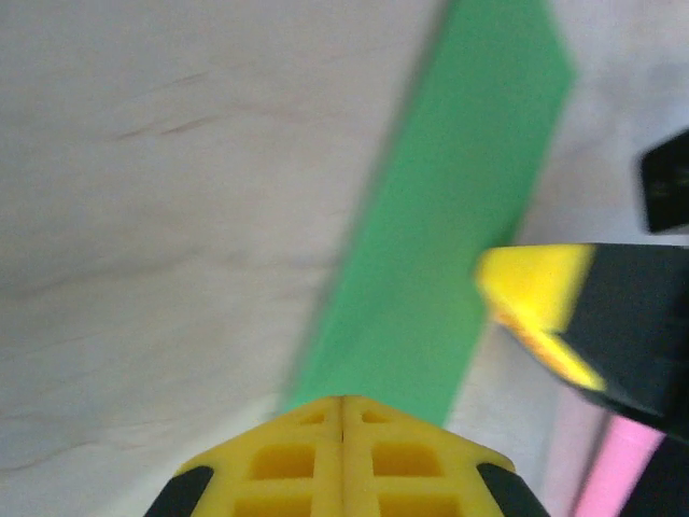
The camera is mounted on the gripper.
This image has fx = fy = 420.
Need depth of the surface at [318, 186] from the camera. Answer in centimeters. 11.5 cm.
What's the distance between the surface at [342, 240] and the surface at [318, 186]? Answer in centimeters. 1.9 cm.
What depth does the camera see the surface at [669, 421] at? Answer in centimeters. 14.5 cm.
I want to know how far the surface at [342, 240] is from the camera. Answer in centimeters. 12.5 cm.
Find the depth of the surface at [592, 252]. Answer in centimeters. 15.4 cm.
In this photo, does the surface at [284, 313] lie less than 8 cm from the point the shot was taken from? No.
